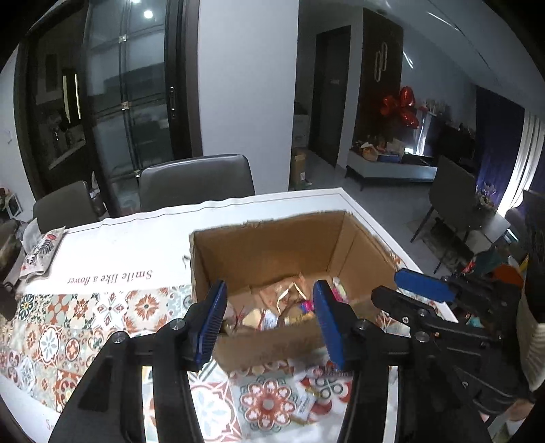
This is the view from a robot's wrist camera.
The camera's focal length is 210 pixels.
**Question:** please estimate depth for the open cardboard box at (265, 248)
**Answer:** About 31.5 cm from the camera.

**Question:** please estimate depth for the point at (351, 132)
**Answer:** About 225.0 cm from the camera.

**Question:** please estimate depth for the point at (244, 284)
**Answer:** About 35.4 cm from the camera.

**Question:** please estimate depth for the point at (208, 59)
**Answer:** About 85.8 cm from the camera.

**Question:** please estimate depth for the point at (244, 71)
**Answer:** About 96.6 cm from the camera.

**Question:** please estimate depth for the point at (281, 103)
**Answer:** About 115.7 cm from the camera.

